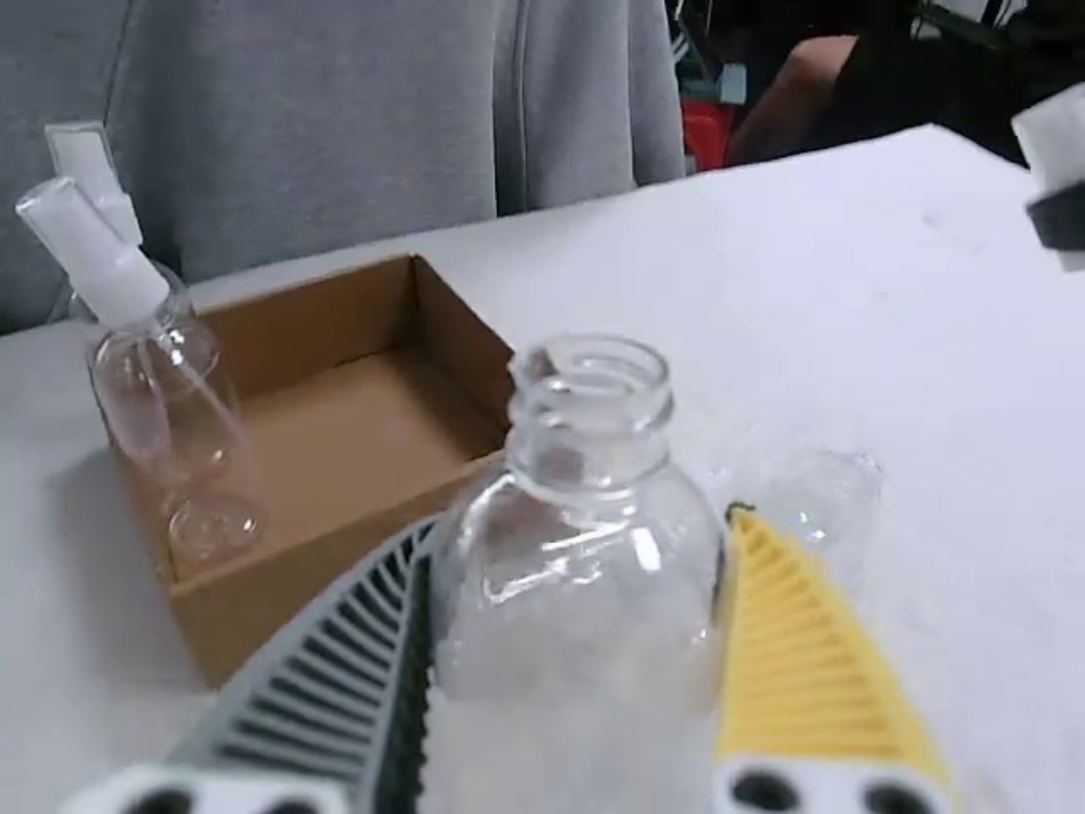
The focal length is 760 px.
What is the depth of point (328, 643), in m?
0.094
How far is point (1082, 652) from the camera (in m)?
0.297
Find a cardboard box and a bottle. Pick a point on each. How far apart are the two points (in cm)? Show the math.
Cardboard box: at (370, 380), depth ≈ 42.6 cm
Bottle: at (578, 567), depth ≈ 10.4 cm
Offset in the image plane ≈ 10.8 cm
Depth offset = 42.6 - 10.4 = 32.2 cm
Distance = √(offset in the image plane² + depth offset²) = √(10.8² + 32.2²) = 34.0 cm
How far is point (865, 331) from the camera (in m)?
0.490
